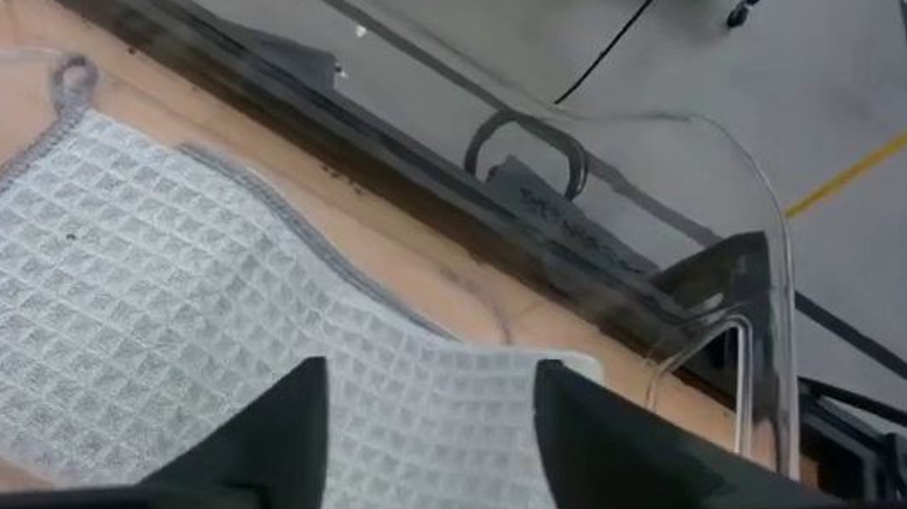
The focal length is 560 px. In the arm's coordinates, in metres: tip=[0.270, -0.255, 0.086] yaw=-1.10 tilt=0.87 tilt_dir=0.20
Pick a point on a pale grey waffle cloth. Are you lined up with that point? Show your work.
Pale grey waffle cloth: at (159, 336)
Where the gripper would land if lowered straight down: (336, 460)
Error right in the picture ≈ -0.061 m
Error up in the picture ≈ 0.036 m
Picture right, in the arm's axes = (cos(yaw), sin(yaw)) = (cos(-1.10), sin(-1.10)) = (0.454, -0.891)
Picture up, in the arm's axes = (-sin(yaw), cos(yaw)) = (0.891, 0.454)
Move = error right × picture right + error up × picture up = -0.061 × (0.454, -0.891) + 0.036 × (0.891, 0.454) = (0.004, 0.071) m
Goal = tip + move = (0.270, -0.255) + (0.004, 0.071) = (0.274, -0.184) m
Distance to move = √(0.004² + 0.071²) = 0.071 m
Lined up (within 0.02 m)? 0.071 ≥ 0.02, so no
